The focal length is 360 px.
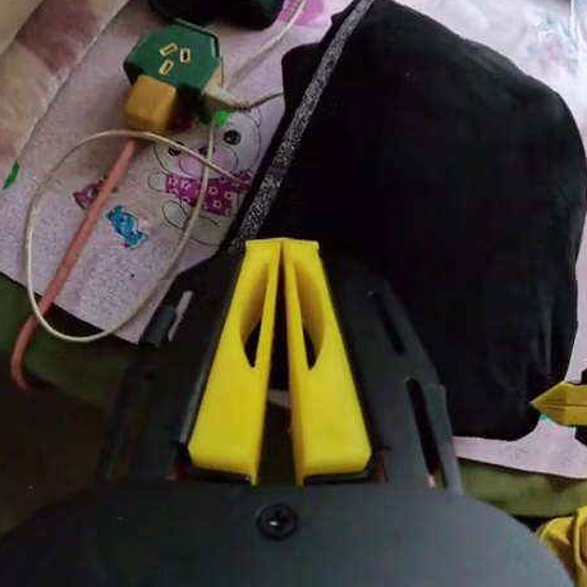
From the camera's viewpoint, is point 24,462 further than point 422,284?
Yes

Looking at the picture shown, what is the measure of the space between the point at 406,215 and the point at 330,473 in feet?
0.68

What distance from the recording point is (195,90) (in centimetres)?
28.0

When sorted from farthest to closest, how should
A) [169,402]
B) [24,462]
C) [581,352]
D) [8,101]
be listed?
[24,462]
[581,352]
[8,101]
[169,402]

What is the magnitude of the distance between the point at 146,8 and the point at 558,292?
52.3 cm

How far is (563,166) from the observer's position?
0.867 feet

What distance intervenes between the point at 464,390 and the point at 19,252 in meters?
0.41

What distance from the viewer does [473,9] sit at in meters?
0.40

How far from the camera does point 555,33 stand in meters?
0.43

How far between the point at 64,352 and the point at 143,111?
235 millimetres

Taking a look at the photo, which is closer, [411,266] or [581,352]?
[411,266]

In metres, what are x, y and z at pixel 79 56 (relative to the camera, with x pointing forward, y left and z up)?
(0.280, 0.222, 0.243)

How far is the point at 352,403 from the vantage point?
76 millimetres

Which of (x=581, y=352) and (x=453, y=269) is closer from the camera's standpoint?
(x=453, y=269)

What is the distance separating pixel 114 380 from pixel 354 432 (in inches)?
11.79

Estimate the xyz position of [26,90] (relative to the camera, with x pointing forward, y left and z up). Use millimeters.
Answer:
(241, 249, 184)

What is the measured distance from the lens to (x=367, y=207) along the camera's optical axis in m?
0.24

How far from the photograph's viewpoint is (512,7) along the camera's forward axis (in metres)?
0.42

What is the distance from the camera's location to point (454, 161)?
9.57 inches

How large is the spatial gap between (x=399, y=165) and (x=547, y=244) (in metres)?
0.15

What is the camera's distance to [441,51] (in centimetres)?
24.6

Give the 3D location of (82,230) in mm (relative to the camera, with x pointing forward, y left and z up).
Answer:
(286, 190, 53)

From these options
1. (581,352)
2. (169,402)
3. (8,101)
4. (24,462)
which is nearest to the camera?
(169,402)
